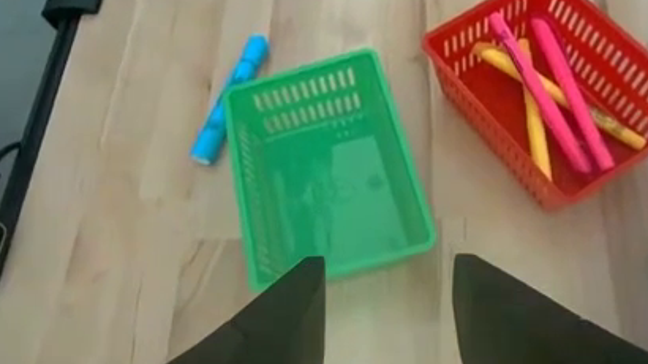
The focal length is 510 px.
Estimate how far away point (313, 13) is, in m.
0.458
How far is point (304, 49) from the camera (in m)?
0.442
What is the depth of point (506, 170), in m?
0.370
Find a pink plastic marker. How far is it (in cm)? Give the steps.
Pixel: (558, 127)
Opposite edges: (492, 14), (585, 172)
Size in pixels = √((585 - 492)² + (172 - 14)²) = 183 px
Actual size ≈ 12.9 cm
Distance from the camera = focal length · actual size / size in pixels = 510 · 12.9 / 183 = 36.0 cm
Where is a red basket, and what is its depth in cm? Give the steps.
Pixel: (628, 83)
Opposite edges: (487, 141), (621, 28)
Size in pixels = √((621 - 487)² + (141 - 28)²) = 175 px
Actual size ≈ 11.5 cm
Distance from the camera = focal length · actual size / size in pixels = 510 · 11.5 / 175 = 33.5 cm
